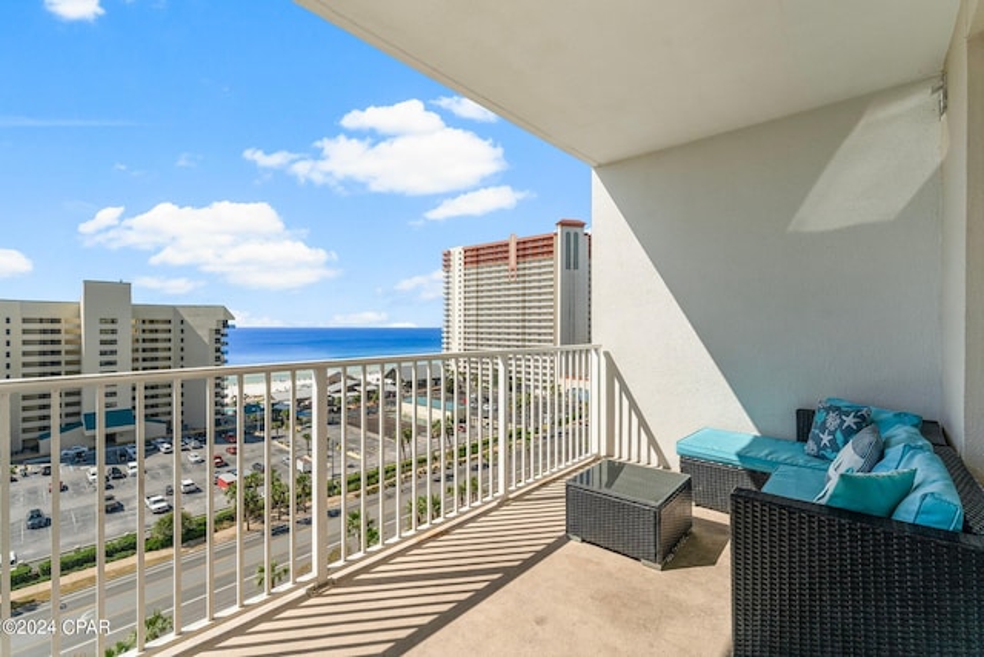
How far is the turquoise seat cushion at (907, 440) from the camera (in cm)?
215.4
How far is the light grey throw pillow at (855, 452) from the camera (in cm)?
211.6
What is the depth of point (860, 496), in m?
1.497
